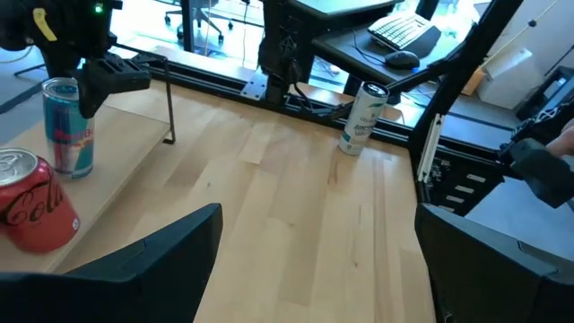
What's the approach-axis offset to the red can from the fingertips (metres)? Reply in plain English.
0.167 metres along the approach axis.
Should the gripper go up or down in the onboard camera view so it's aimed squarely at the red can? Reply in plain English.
The gripper should go down.
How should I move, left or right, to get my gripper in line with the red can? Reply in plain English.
For the red can, it's left.
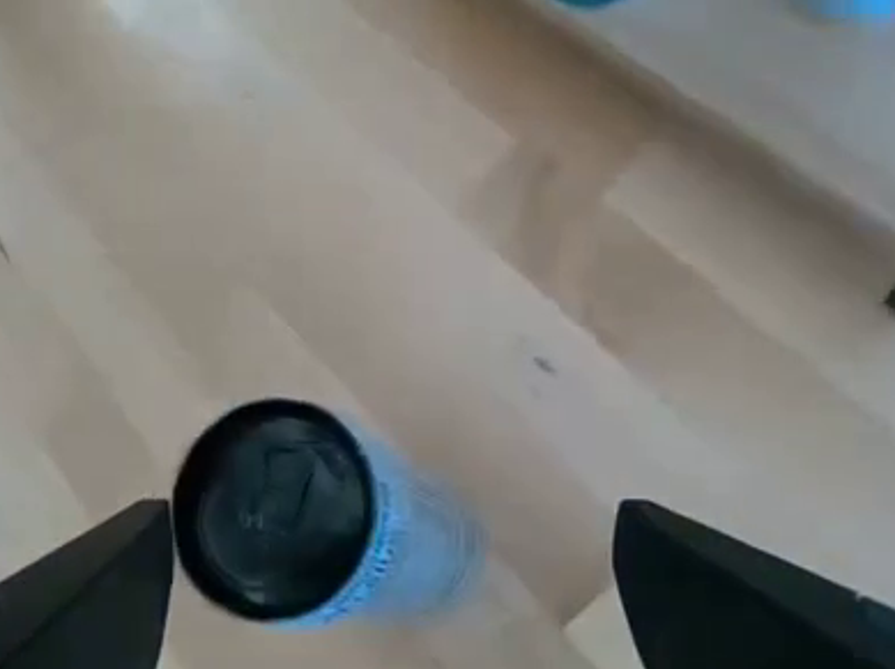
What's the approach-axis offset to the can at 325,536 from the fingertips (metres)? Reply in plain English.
0.056 metres along the approach axis.
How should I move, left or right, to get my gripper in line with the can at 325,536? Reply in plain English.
For the can at 325,536, it's left.
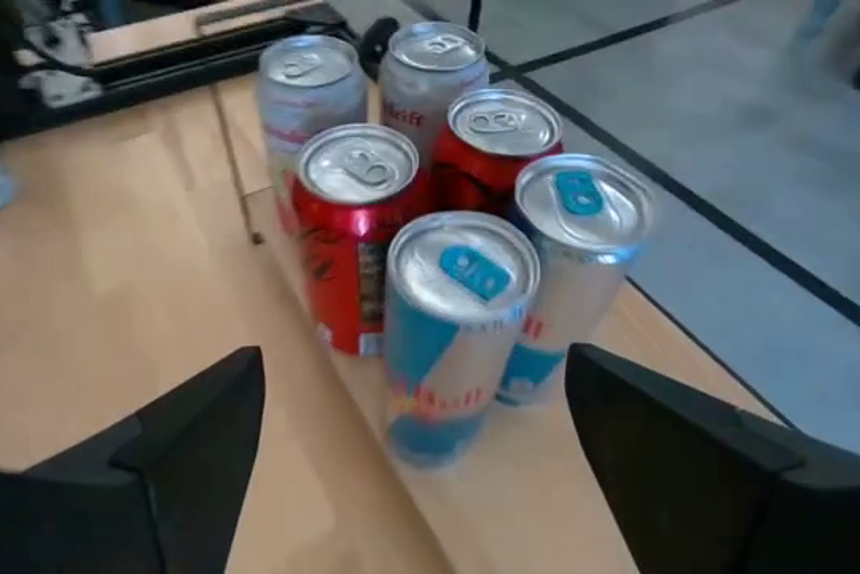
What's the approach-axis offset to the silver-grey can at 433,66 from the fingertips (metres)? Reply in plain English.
0.215 metres along the approach axis.
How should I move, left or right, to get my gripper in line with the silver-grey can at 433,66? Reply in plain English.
For the silver-grey can at 433,66, it's right.
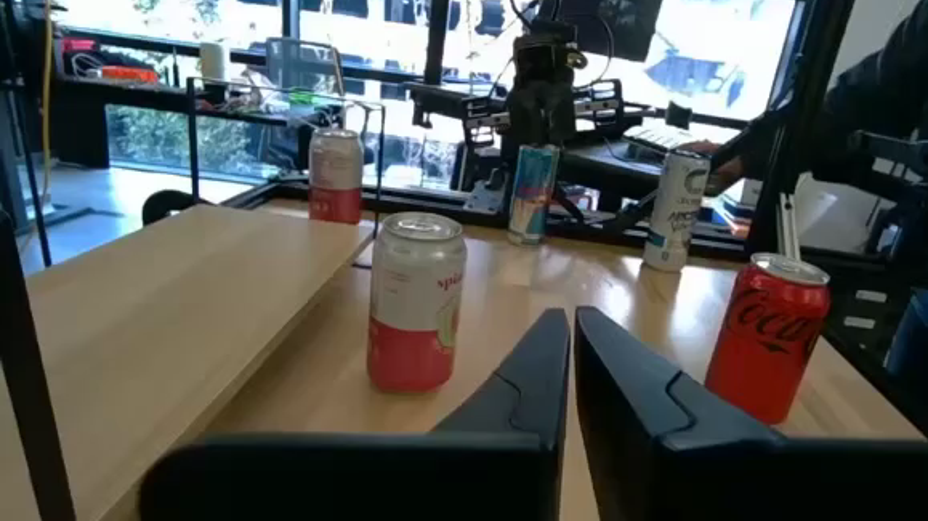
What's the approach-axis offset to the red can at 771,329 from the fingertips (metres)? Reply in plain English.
0.227 metres along the approach axis.
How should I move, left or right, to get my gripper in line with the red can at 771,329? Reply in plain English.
For the red can at 771,329, it's right.
